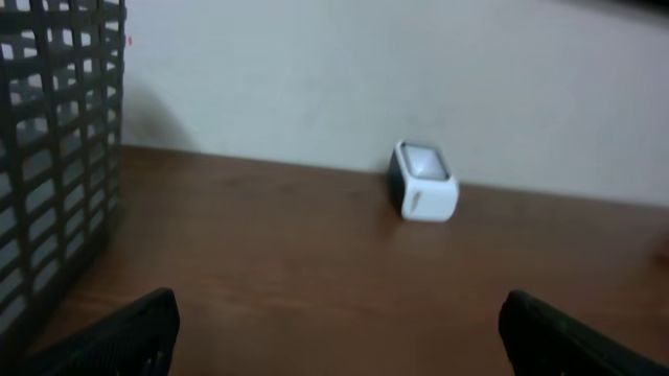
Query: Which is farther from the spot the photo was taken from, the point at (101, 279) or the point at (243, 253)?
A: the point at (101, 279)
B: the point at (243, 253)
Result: B
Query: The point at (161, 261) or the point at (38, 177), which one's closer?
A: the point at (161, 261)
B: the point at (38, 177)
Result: B
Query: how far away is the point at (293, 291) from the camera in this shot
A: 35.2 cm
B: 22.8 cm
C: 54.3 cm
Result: A
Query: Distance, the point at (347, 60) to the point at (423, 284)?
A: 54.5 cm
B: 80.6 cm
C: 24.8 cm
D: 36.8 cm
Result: D
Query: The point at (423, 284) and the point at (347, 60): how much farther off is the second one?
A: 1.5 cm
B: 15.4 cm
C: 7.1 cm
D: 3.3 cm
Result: B
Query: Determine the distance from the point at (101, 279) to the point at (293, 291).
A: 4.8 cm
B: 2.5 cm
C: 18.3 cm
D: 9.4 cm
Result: C
